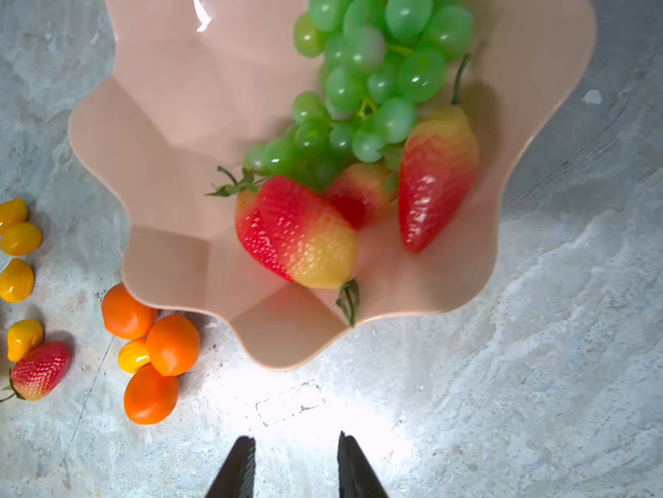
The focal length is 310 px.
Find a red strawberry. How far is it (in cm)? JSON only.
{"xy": [356, 194], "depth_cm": 15.8}
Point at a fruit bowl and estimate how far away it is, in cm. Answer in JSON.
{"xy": [202, 87], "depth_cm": 21.3}
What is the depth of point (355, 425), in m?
0.222
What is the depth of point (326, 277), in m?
0.149
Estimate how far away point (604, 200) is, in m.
0.170
